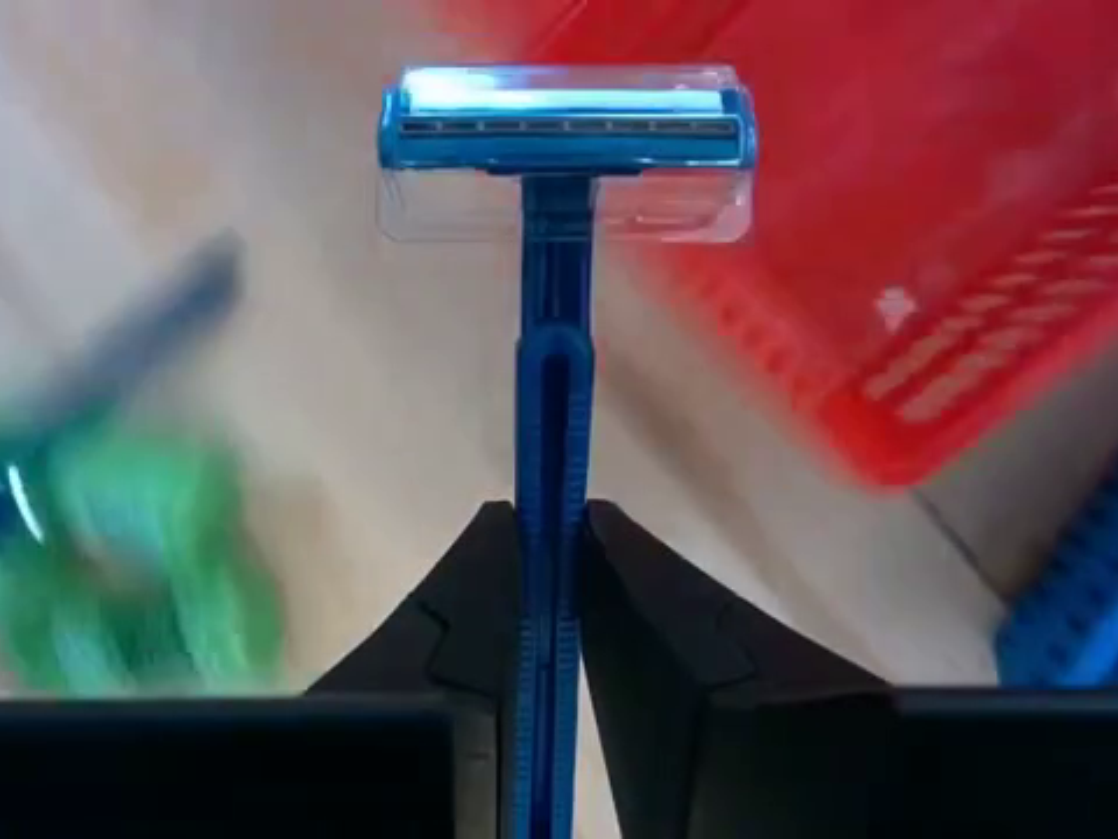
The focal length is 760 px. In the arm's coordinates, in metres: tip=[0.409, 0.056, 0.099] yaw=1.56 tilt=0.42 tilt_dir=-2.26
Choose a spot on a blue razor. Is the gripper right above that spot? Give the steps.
Blue razor: at (553, 350)
Going straight down, the gripper lands at: (653, 452)
Offset right in the picture ≈ 0.003 m
Offset up in the picture ≈ 0.028 m
Picture right, in the arm's axes = (cos(yaw), sin(yaw)) = (cos(1.56), sin(1.56)) = (0.011, 1.000)
Picture up, in the arm's axes = (-sin(yaw), cos(yaw)) = (-1.000, 0.011)
Move = offset right × picture right + offset up × picture up = 0.003 × (0.011, 1.000) + 0.028 × (-1.000, 0.011) = (-0.028, 0.003) m
Goal = tip + move = (0.409, 0.056) + (-0.028, 0.003) = (0.381, 0.059) m
Length of the move = √((-0.028)² + 0.003²) = 0.028 m
Lined up (within 0.02 m)? 0.028 ≥ 0.02, so no
